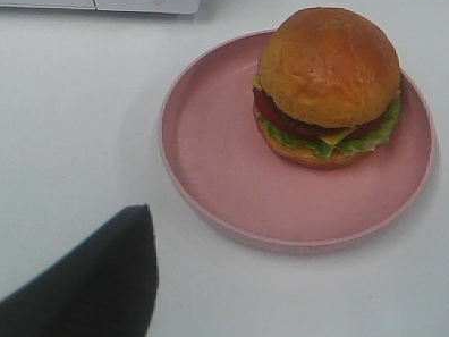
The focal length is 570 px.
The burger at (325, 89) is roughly 11 centimetres across.
